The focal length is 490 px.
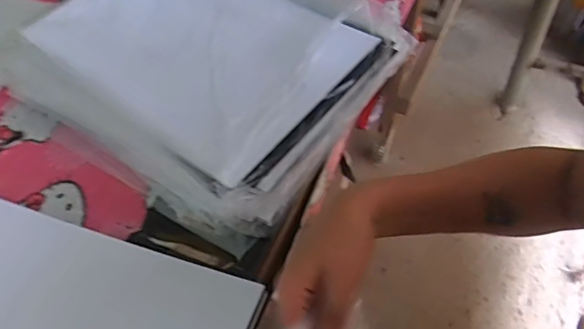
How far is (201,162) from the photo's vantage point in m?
0.506

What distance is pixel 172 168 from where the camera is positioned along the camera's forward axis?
52.8cm

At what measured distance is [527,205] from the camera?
1.359ft

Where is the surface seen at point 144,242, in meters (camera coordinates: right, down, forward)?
(-0.155, 0.081, 0.545)

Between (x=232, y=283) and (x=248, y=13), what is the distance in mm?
344

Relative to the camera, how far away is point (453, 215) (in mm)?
413

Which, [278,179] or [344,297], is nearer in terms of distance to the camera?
[344,297]

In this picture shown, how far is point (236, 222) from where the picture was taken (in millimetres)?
529

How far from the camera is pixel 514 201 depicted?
0.411 meters

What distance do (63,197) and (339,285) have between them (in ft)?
1.234

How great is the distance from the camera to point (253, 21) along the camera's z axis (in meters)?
0.622

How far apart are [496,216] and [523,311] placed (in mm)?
1106

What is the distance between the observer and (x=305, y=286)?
0.354m

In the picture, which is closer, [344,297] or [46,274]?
[344,297]

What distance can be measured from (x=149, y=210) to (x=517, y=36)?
1793 millimetres

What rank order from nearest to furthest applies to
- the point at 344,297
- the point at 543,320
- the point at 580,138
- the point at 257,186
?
the point at 344,297 → the point at 257,186 → the point at 543,320 → the point at 580,138

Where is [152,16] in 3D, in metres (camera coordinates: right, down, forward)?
(-0.176, -0.189, 0.632)

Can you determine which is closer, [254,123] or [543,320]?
[254,123]

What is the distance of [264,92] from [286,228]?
15.5cm

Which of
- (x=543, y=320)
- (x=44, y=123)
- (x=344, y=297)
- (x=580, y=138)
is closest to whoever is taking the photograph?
(x=344, y=297)

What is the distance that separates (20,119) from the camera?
25.69 inches

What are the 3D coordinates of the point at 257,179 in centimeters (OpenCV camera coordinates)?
(-3.3, 1.4, 49.2)

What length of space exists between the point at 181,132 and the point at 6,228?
21.6 cm
